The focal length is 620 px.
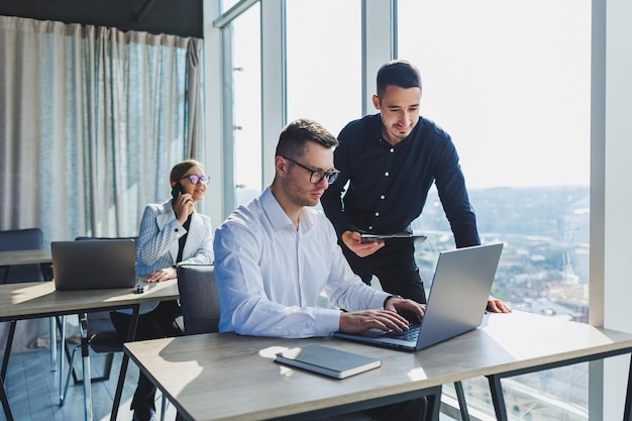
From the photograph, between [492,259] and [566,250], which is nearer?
[492,259]

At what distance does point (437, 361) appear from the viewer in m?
1.51

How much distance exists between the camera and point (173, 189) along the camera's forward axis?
11.9 feet

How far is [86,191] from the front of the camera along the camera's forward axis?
5.23 metres

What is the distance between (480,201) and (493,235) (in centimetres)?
17

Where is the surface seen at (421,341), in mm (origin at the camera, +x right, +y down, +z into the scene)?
(268, 334, 1577)

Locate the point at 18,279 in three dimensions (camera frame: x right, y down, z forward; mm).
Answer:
(-2255, 521, 4707)

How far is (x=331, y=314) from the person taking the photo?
1757mm

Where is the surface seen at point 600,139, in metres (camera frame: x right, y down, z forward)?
(0.94, -0.23, 2.06)

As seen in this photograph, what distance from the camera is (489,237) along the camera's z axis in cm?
272

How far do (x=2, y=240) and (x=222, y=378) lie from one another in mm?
3991

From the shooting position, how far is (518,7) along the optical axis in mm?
2527

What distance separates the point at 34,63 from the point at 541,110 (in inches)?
165

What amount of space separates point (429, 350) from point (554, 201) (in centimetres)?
106

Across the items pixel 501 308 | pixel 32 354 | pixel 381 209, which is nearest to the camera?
pixel 501 308

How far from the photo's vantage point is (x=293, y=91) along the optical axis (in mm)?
4430

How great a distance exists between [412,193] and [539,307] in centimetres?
68

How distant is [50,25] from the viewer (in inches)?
199

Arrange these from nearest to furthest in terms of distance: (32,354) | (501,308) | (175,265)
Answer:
1. (501,308)
2. (175,265)
3. (32,354)

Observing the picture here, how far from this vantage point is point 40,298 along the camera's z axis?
2652mm

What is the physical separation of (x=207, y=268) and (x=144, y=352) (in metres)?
0.63

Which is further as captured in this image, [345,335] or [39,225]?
[39,225]

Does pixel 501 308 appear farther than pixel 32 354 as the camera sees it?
No
